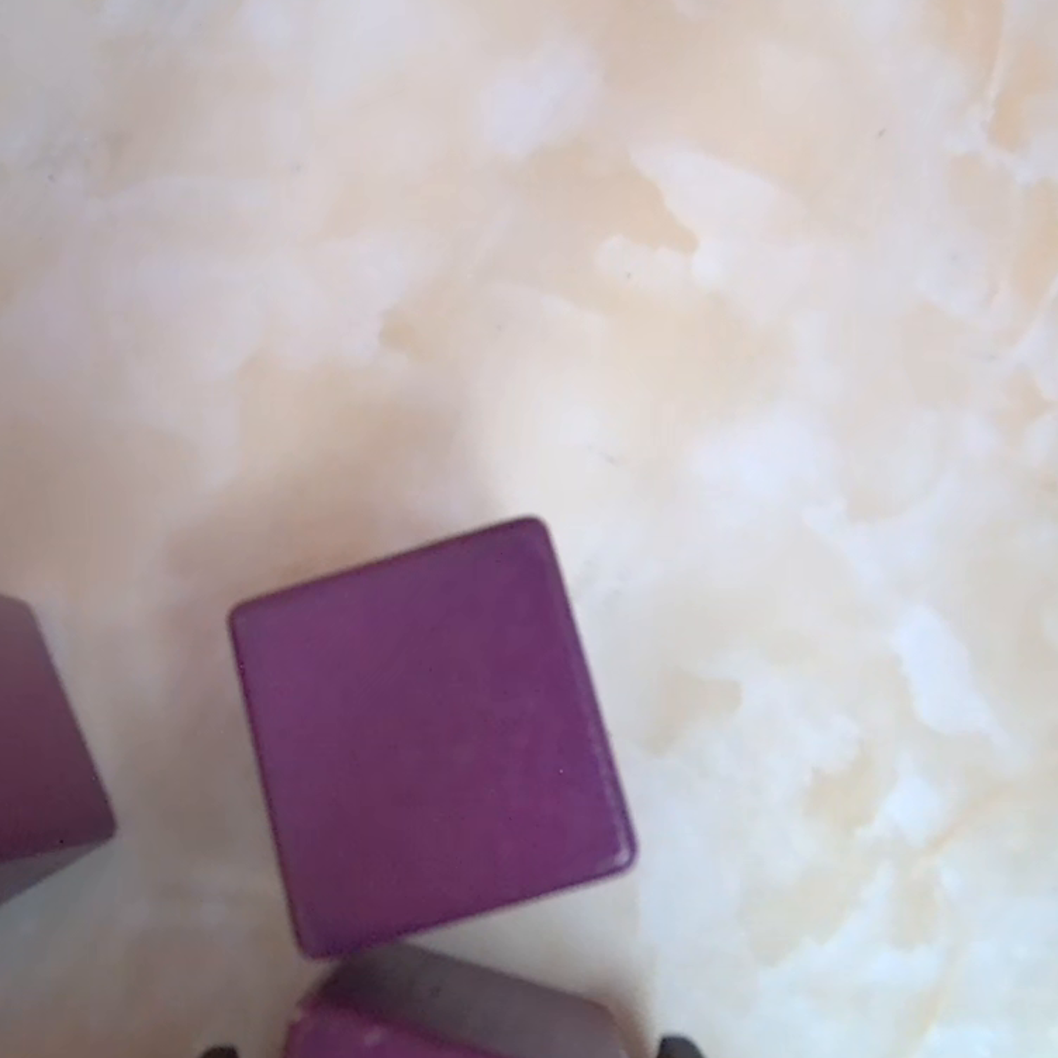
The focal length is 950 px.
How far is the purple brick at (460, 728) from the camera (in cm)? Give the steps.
True size ≈ 2.9 cm
Edge pixels: (264, 786), (593, 689)
Apparent size = sqrt((593 - 264)^2 + (786 - 689)^2) = 343 px
Distance = focal length * true size / apparent size = 950 * 2.9 / 343 = 8.0 cm
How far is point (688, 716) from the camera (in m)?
0.106
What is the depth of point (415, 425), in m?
0.115
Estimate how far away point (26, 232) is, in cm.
12.4
